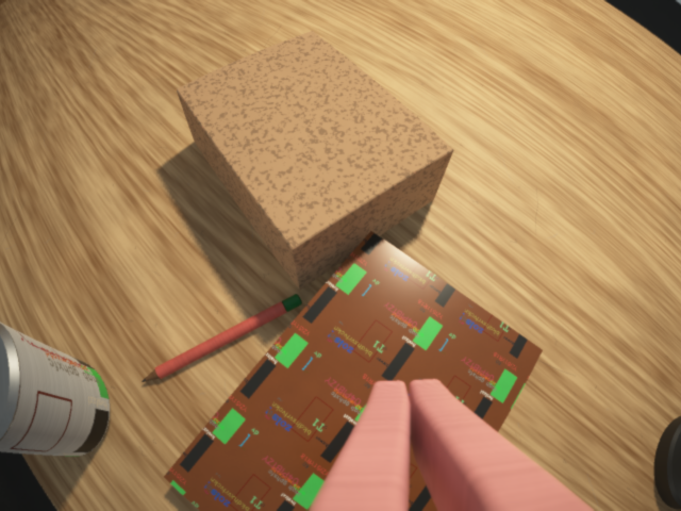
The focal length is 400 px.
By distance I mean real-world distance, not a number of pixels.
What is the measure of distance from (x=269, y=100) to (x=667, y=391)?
42.0 cm

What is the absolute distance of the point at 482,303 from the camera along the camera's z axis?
0.960 feet

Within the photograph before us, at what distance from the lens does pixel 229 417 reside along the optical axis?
0.759ft

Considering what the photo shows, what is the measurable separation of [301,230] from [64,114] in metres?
0.368

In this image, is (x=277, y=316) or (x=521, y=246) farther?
(x=521, y=246)

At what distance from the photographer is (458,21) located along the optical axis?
1.540 feet

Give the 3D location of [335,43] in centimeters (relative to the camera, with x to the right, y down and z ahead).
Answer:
(-1.0, -25.1, 43.0)

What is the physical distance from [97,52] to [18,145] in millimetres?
167

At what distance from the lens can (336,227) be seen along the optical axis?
25.0cm

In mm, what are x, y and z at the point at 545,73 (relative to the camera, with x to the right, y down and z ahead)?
(258, -235, 430)

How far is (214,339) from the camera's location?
0.267 metres

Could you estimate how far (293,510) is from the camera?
0.207 metres

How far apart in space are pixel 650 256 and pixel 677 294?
50mm

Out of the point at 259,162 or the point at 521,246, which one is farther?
the point at 521,246

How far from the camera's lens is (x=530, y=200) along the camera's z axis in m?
0.338

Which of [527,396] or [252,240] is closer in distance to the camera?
[527,396]

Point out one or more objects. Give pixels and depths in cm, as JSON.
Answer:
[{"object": "can", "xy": [21, 394], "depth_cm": 15.4}, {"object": "book", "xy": [336, 377], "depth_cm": 24.5}, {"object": "box", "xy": [313, 150], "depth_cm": 26.7}, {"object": "pen", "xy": [225, 338], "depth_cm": 26.8}]

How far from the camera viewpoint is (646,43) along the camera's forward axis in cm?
52.3
